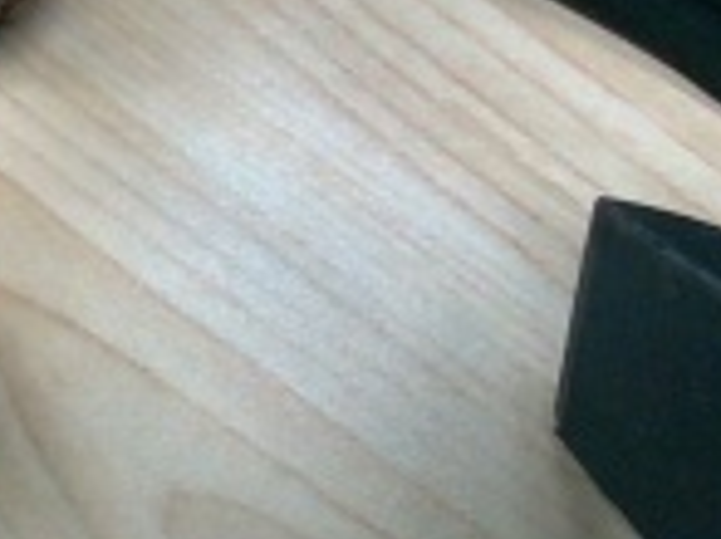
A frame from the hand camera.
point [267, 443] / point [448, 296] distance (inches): 1.0
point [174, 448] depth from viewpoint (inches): 4.2
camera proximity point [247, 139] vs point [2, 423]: point [2, 423]
